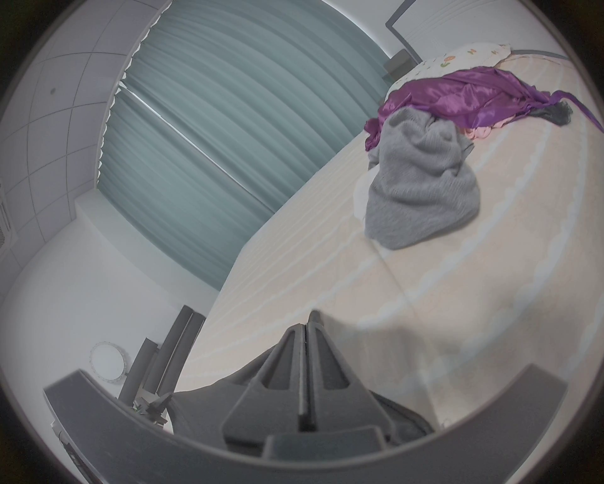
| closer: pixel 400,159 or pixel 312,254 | pixel 400,159 |
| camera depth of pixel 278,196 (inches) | 58.2 |
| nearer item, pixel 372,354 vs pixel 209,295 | pixel 372,354 |
